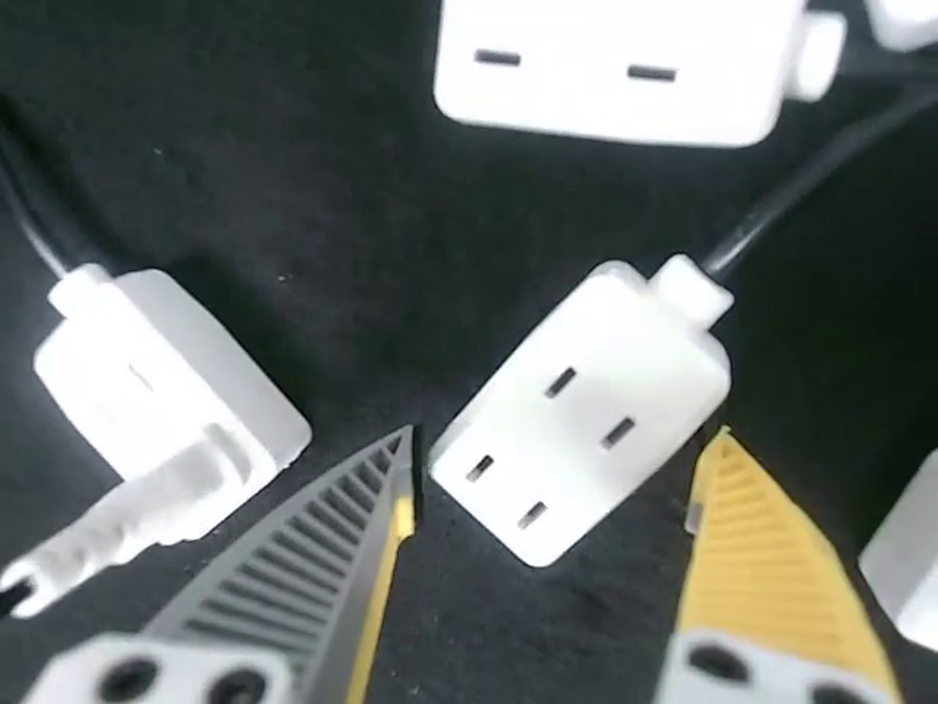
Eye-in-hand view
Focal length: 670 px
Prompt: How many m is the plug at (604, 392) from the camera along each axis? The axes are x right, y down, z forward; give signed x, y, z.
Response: [0.024, 0.008, 0.107]

